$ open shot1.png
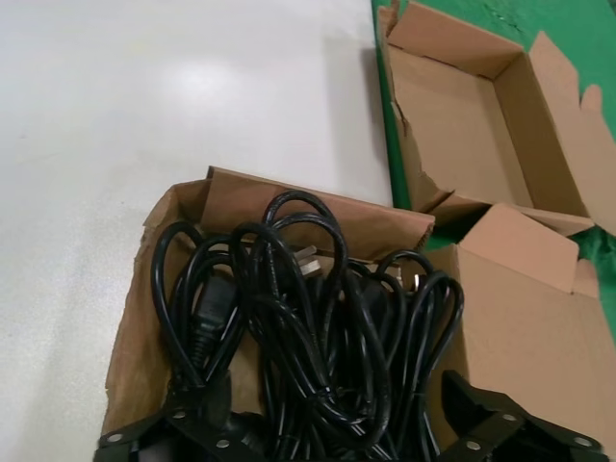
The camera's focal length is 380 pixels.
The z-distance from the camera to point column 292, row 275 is 223 millimetres.
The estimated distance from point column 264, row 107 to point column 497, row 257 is 251 millimetres.
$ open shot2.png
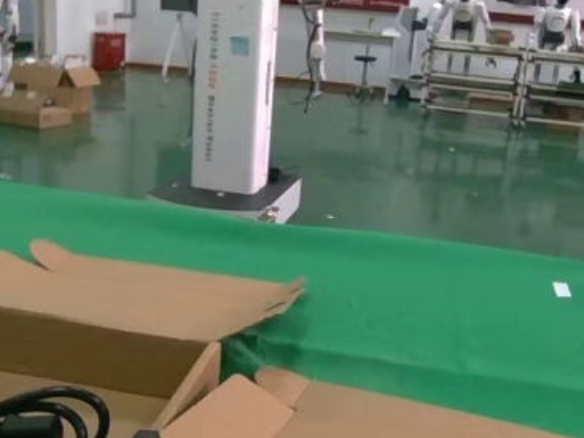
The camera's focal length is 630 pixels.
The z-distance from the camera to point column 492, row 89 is 5909 millimetres.
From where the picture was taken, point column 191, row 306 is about 570 millimetres away.
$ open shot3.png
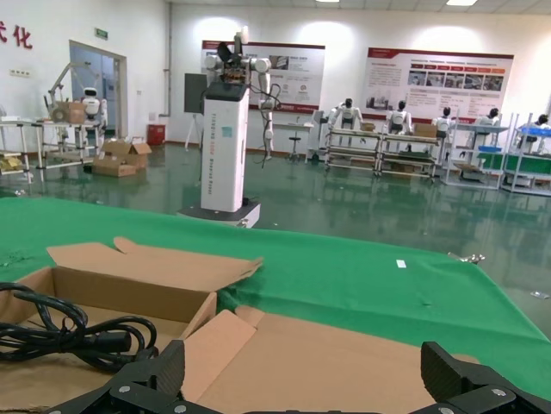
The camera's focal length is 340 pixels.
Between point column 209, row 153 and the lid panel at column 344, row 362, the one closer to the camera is the lid panel at column 344, row 362.
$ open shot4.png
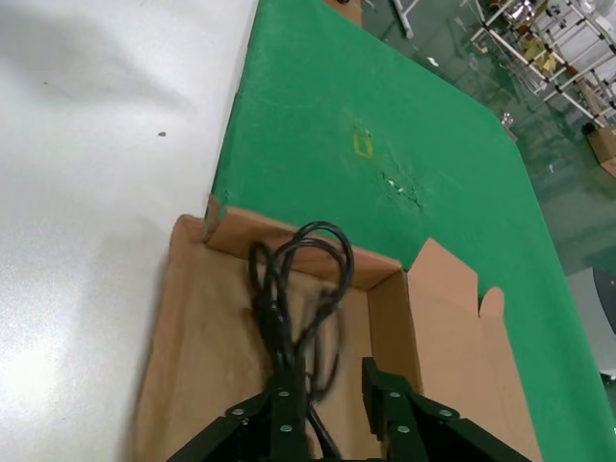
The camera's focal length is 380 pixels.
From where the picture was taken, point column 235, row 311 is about 299 millimetres away.
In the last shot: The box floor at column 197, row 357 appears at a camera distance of 269 millimetres.
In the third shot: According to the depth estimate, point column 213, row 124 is 2498 millimetres from the camera.
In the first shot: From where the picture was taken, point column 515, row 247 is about 339 millimetres away.
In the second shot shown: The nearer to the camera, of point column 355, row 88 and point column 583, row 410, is point column 583, row 410.
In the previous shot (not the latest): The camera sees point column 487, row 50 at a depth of 5791 millimetres.
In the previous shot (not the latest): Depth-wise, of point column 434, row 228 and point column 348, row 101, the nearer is point column 434, row 228.
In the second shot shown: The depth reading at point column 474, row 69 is 5955 millimetres.
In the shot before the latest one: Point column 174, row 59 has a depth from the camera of 6771 millimetres.
